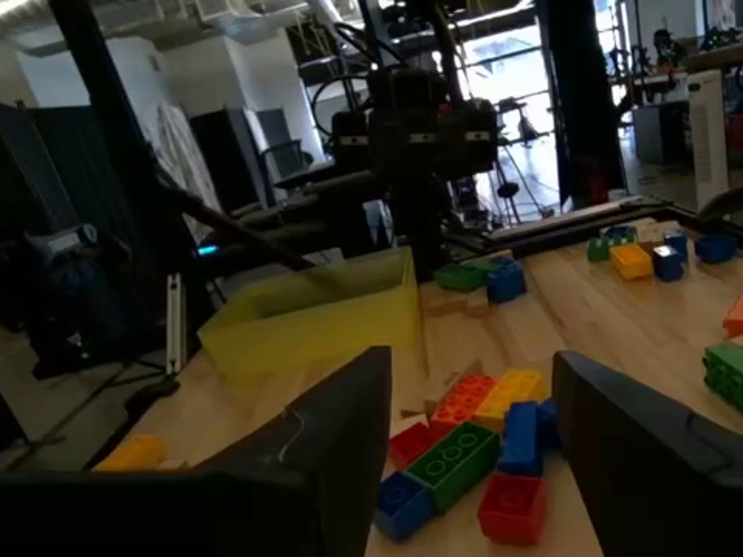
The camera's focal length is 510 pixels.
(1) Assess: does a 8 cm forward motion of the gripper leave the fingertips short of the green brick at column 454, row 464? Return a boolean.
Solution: True
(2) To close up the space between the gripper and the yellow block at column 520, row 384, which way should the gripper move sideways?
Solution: Right.
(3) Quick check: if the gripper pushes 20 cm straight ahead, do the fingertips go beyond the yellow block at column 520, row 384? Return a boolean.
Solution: False
